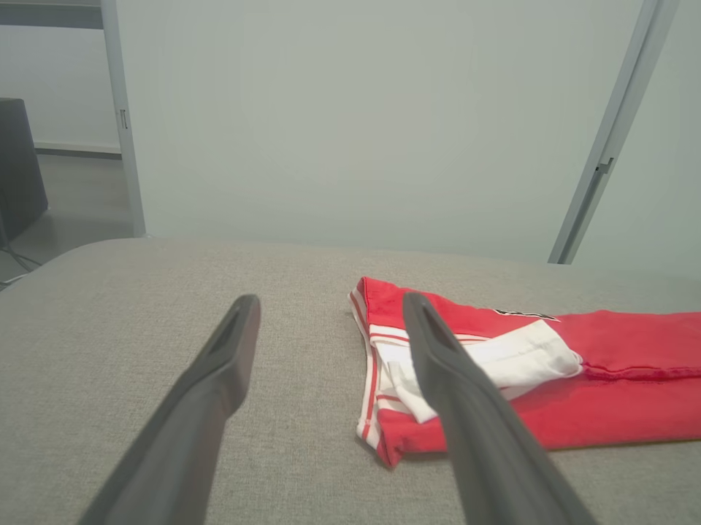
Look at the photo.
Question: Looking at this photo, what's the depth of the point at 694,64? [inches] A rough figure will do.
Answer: Estimated at 28 inches.

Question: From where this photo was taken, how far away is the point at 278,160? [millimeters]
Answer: 743 millimeters, roughly.

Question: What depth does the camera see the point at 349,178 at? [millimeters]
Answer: It's about 769 millimeters away.

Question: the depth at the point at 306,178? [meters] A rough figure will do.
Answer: The camera is 0.76 meters from the point at 306,178.

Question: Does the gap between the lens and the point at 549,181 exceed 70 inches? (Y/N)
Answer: N

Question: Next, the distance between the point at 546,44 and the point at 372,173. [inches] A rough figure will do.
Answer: My estimate is 16 inches.

